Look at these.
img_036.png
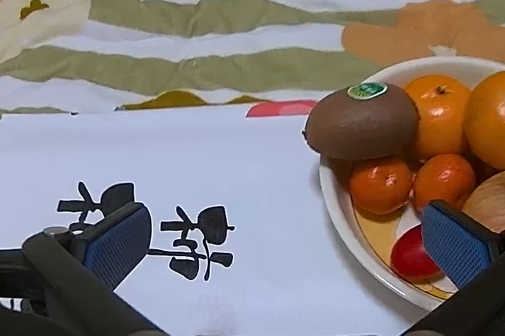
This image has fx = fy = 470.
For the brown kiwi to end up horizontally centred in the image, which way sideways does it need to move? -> Left
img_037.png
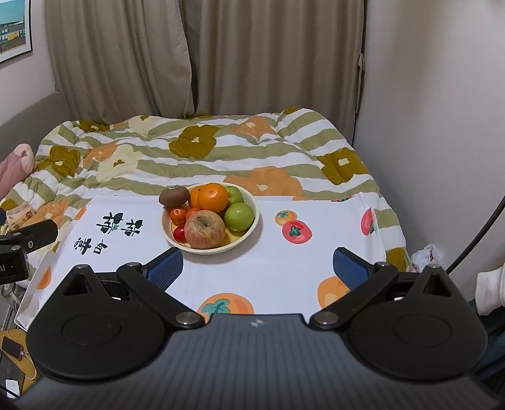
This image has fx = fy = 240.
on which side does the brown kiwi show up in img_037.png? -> Left
